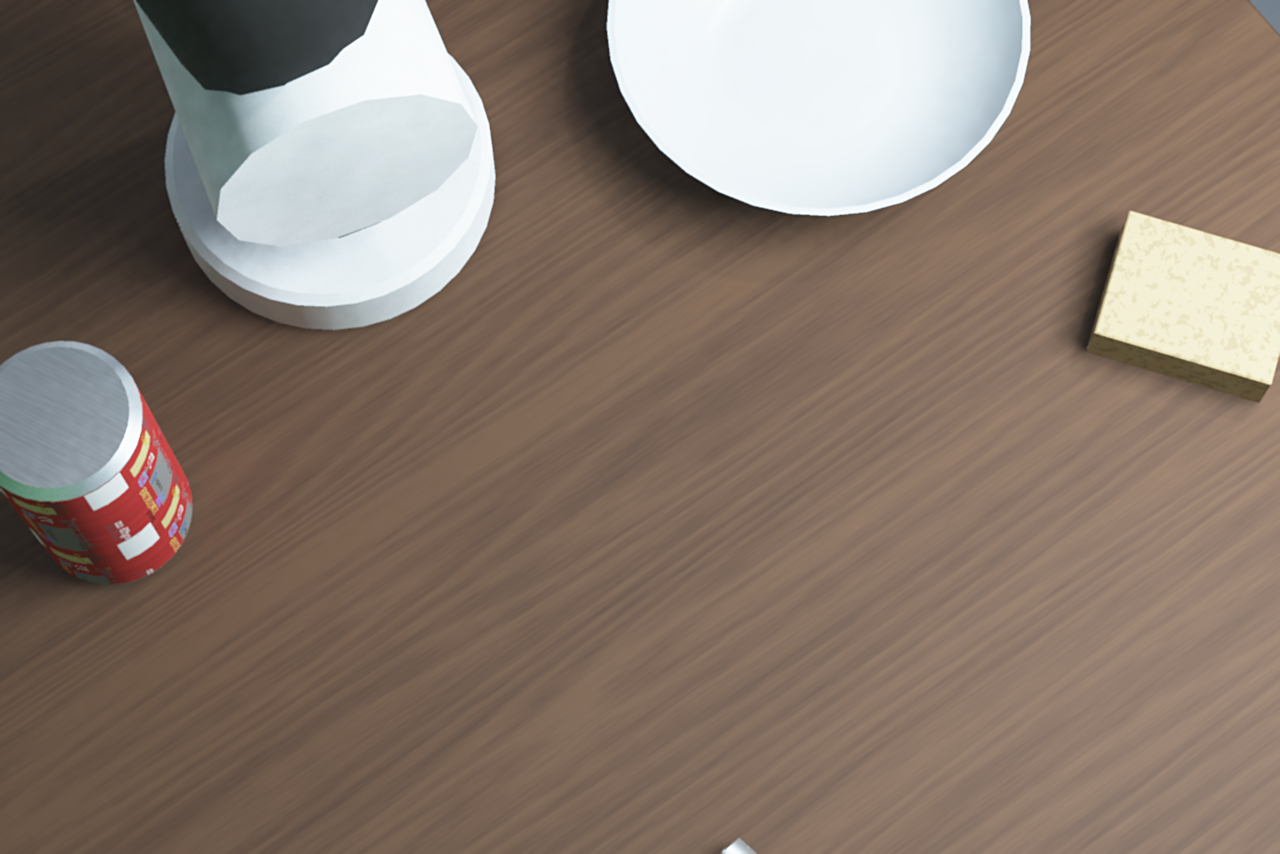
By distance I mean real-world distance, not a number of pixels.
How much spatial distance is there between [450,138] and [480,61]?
0.161 meters

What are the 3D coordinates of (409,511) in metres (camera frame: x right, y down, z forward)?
(-0.099, 0.036, 1.096)

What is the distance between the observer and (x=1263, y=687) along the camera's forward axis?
1068mm

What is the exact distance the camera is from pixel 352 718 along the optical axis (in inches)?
41.94

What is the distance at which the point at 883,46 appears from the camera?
3.826 feet

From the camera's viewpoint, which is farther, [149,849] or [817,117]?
[817,117]

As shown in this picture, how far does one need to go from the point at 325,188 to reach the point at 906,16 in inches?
12.12

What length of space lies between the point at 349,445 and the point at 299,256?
3.33 inches

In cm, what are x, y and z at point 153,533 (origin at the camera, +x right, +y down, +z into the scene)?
(-20.1, 4.4, 105.0)

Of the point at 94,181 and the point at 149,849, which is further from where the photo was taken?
the point at 94,181

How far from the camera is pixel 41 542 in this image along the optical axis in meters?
1.055

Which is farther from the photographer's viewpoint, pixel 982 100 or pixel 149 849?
pixel 982 100

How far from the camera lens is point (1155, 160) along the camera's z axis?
45.29 inches

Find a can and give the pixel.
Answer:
(89, 464)

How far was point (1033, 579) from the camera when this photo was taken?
1.084 metres

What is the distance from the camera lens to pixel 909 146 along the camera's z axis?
114.2cm

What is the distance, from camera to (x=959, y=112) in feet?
3.739

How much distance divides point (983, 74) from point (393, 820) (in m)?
0.419
